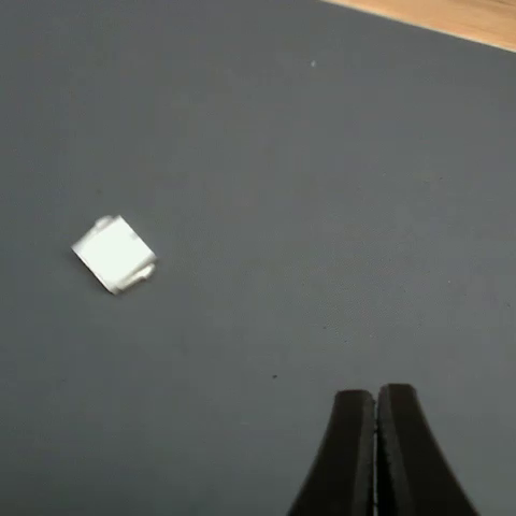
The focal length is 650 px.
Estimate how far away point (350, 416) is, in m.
0.149
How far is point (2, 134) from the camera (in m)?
0.298
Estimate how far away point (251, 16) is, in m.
0.323
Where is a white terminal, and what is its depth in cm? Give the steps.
Pixel: (115, 255)
Edges: (92, 228), (139, 281)
Apparent span = √((139 − 92)² + (281 − 228)²) = 71 px
Actual span ≈ 3.1 cm
Depth = focal length × actual span / apparent span = 650 × 3.1 / 71 = 28.4 cm
